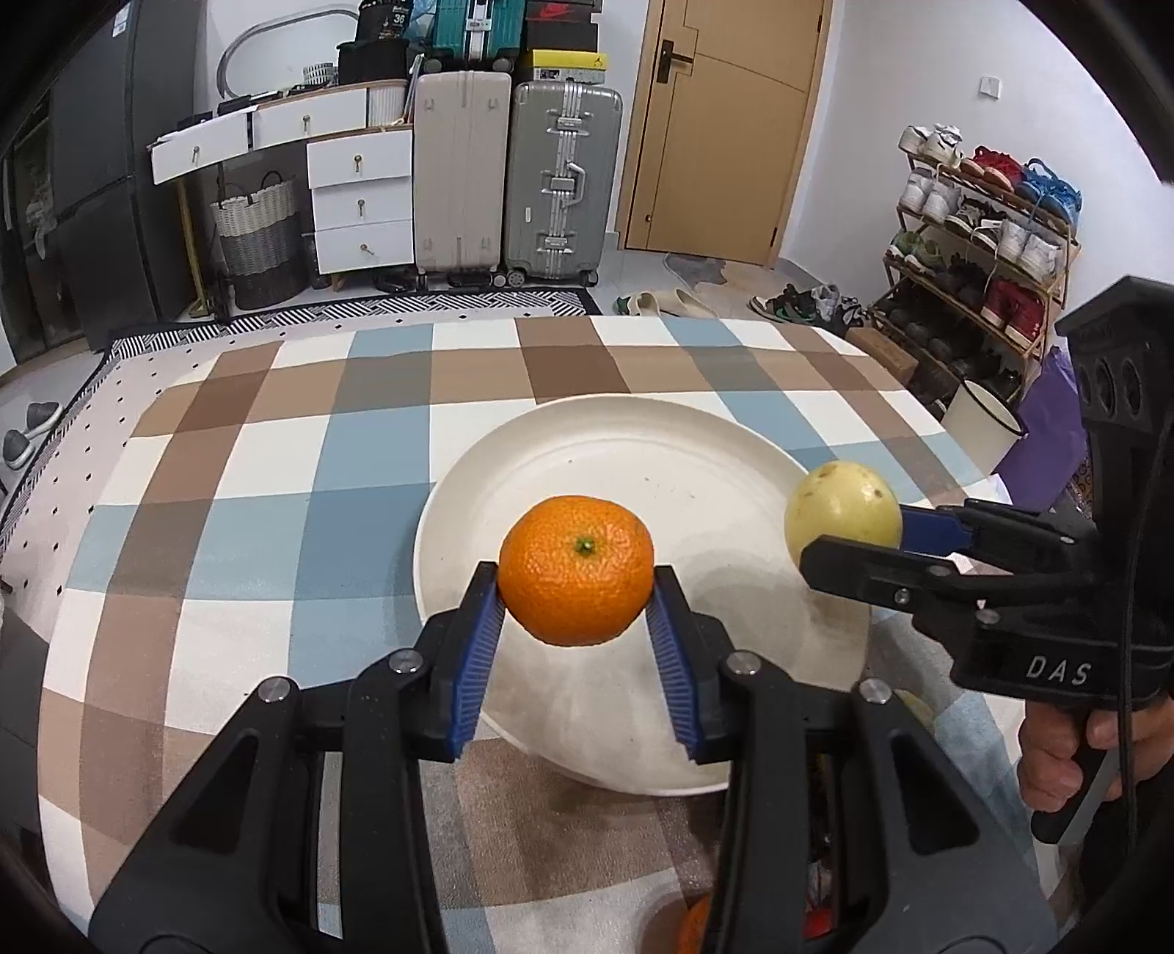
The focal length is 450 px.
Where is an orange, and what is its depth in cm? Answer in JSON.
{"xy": [577, 558], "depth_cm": 10.2}
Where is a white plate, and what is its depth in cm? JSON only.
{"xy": [706, 485], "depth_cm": 23.6}
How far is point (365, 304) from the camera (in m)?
1.356
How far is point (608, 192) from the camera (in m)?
1.344
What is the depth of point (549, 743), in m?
0.125
